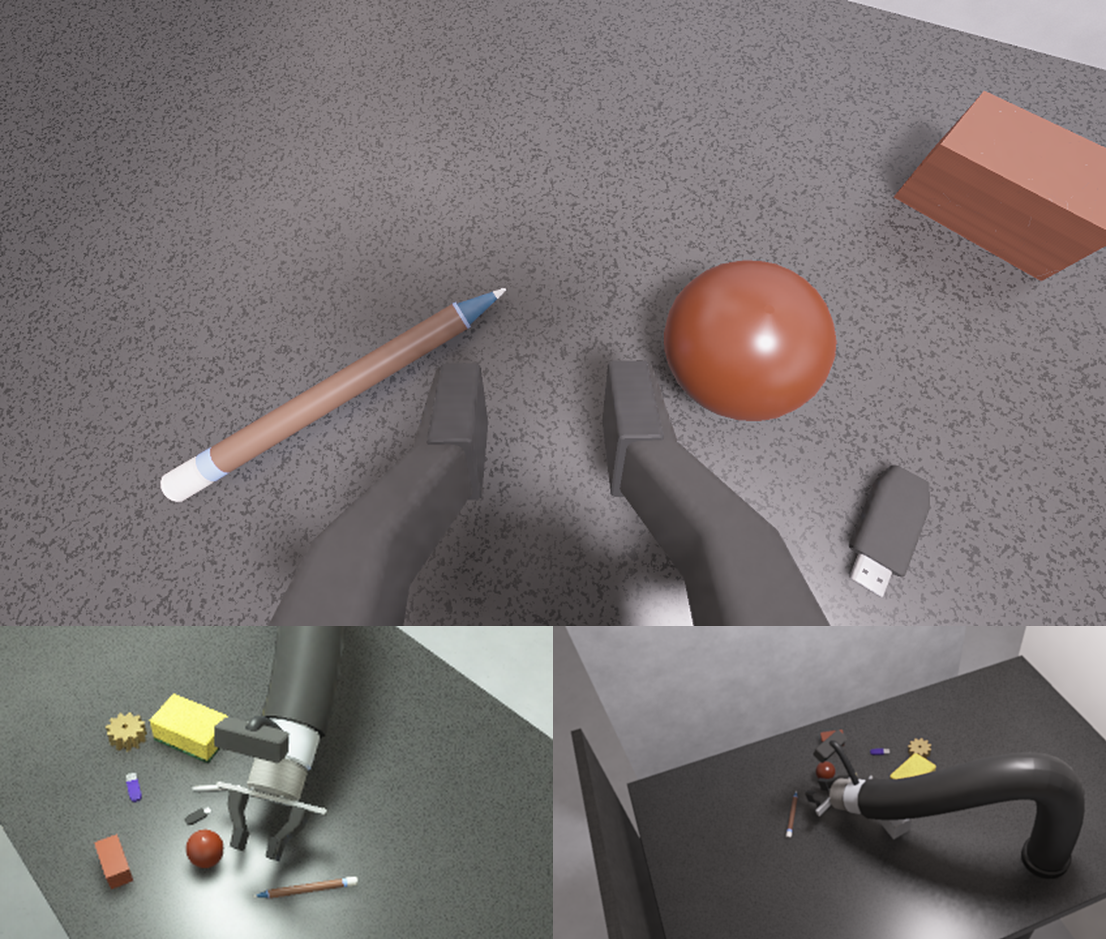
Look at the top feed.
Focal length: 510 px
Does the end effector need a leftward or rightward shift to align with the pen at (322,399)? left
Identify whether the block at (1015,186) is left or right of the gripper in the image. right
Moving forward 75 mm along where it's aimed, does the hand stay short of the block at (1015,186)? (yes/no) no
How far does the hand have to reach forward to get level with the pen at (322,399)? 14 mm
